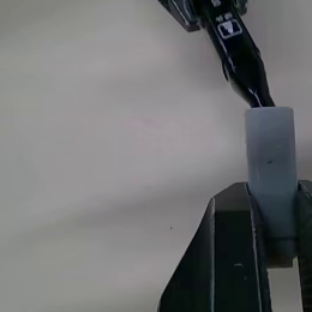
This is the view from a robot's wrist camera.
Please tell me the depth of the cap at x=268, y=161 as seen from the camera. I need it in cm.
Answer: 9.5 centimetres.
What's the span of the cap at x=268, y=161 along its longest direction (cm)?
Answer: 3.3 centimetres.
